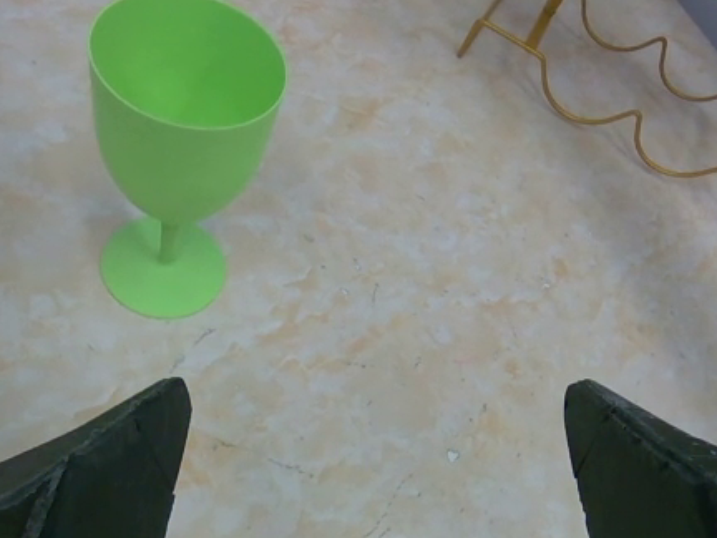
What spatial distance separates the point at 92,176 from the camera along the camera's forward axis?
428 millimetres

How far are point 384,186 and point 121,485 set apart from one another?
1.351 ft

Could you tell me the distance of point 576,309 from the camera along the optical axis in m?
0.500

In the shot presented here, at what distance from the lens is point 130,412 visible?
0.119m

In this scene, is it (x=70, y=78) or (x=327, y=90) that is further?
(x=327, y=90)

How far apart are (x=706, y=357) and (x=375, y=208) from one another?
29.6cm

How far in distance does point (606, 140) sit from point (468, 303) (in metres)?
0.276

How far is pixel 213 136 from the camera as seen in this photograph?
0.869 ft

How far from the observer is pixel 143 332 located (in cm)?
38.1

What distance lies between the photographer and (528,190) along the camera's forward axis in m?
0.558

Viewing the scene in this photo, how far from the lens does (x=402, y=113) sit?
55.8 cm

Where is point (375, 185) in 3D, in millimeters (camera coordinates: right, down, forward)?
(14, -64, 504)

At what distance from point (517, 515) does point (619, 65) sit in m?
0.532

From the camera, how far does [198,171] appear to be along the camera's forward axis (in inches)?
11.13

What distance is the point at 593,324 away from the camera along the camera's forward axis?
497 mm

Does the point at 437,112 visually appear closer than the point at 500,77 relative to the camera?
Yes

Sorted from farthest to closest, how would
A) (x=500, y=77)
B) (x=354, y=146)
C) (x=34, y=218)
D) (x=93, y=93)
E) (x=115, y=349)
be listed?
(x=500, y=77), (x=354, y=146), (x=34, y=218), (x=115, y=349), (x=93, y=93)

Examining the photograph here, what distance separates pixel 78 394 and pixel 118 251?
93 millimetres

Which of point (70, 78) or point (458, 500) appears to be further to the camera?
point (70, 78)

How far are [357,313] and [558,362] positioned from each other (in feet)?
0.506

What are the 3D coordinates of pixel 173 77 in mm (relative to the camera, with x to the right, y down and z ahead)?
(-93, -96, 333)

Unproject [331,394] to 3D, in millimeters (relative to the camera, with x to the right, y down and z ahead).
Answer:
(-17, 77, 397)

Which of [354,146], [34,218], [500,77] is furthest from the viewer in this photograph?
[500,77]
